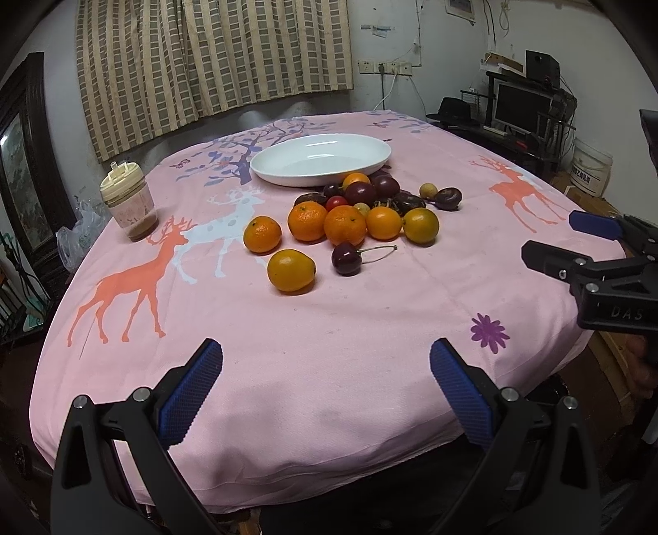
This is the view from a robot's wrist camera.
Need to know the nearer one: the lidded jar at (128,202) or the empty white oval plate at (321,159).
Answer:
The lidded jar
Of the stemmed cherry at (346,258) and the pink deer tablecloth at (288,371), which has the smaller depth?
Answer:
The pink deer tablecloth
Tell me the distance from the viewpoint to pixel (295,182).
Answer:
34.9 cm
